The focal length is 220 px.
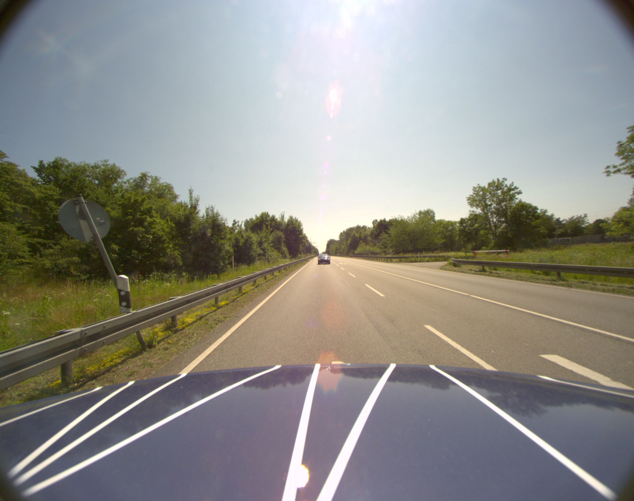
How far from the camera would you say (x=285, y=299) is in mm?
8053

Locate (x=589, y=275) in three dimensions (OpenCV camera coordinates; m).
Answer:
(9.67, 0.79, 7.94)

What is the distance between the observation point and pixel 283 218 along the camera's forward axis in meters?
61.8

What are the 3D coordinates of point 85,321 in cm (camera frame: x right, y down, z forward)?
(-558, 164, 535)

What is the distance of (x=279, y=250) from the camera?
122 ft

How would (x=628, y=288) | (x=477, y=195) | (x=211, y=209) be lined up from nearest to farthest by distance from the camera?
(x=628, y=288) → (x=211, y=209) → (x=477, y=195)

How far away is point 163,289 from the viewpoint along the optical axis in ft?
29.7

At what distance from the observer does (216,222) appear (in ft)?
56.7

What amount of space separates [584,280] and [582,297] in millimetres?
4056

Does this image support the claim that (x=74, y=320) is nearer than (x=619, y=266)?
Yes

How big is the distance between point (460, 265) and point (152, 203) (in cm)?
3374

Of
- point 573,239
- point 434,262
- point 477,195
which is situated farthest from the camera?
point 573,239

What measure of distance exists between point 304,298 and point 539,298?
783cm

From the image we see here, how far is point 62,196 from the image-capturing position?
65.1 ft

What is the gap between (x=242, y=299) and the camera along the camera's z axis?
26.5 feet

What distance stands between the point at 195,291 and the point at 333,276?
28.2 feet

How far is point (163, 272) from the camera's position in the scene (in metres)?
19.9

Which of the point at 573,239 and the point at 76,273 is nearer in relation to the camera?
the point at 76,273

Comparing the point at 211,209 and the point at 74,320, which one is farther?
the point at 211,209

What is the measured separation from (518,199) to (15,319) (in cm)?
5335

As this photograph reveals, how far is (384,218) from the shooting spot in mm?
74184

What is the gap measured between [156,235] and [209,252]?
4.54 meters

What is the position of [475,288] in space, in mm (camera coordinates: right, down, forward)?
(6683, 1488, 9475)
